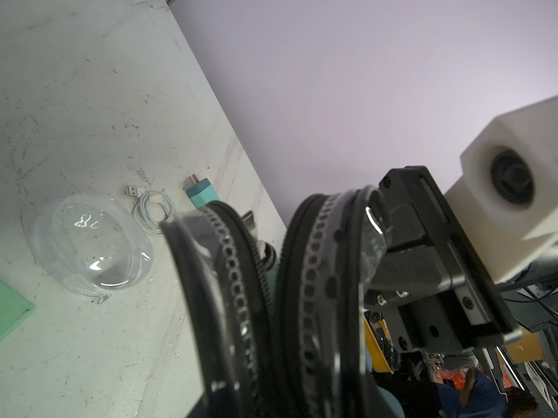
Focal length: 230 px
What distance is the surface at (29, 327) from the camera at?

About 21.1 cm.

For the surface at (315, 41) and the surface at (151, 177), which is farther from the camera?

Probably the surface at (315, 41).

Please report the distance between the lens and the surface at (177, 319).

Roughly 32.3 cm from the viewpoint.

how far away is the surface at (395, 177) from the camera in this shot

About 15.0 cm from the camera.

